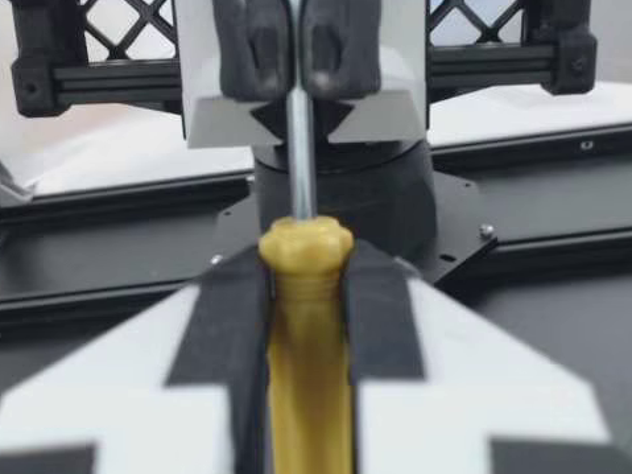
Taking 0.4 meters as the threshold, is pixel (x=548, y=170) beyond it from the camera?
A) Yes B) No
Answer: A)
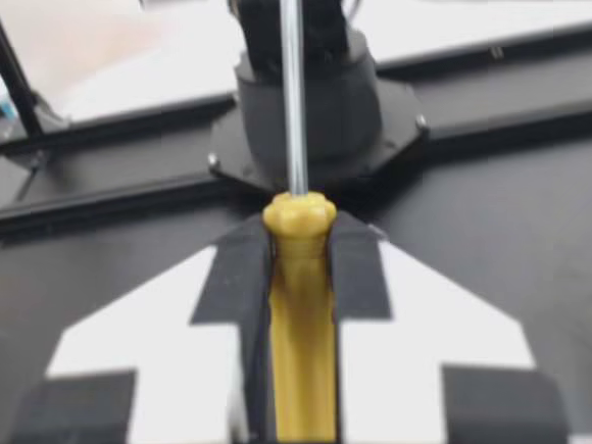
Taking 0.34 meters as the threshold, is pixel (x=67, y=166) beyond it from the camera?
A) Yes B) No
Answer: A)
